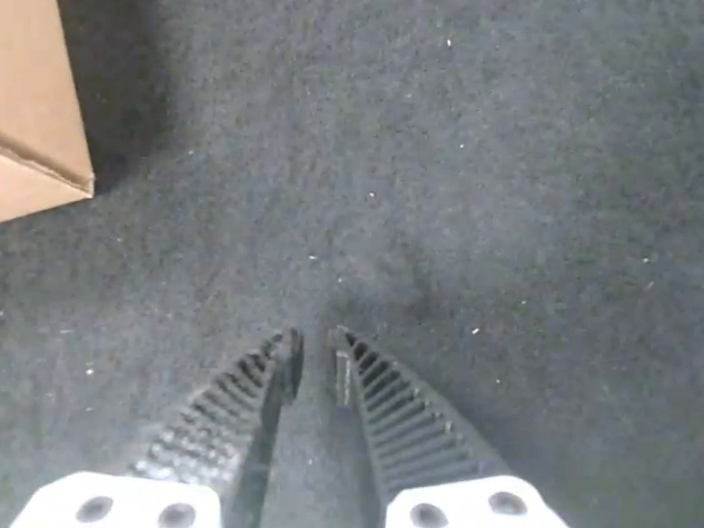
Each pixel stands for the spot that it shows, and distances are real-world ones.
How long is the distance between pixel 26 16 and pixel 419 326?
149mm

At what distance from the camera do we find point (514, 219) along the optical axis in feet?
0.50

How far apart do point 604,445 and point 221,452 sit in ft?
0.37

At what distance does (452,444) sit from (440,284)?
68mm

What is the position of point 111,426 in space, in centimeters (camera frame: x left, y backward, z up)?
(7.4, -15.5, -5.0)

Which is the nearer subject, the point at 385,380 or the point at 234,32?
the point at 385,380

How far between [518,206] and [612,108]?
4.0 centimetres

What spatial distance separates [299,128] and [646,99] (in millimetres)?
104

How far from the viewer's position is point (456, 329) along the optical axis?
150 mm

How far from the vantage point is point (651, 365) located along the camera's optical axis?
0.15m

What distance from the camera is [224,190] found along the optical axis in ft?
0.52

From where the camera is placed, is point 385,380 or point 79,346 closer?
point 385,380

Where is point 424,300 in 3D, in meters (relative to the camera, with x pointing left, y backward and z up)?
(-0.022, -0.151, -0.011)

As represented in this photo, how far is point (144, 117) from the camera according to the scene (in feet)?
0.53

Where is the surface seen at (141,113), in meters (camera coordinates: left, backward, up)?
(0.068, -0.162, 0.048)

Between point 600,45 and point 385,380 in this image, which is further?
point 600,45

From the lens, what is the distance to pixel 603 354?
147 mm

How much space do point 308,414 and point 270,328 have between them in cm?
2.8

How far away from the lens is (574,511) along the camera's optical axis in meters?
0.14

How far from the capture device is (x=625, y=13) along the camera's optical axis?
0.502 feet

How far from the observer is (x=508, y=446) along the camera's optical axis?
5.77 inches
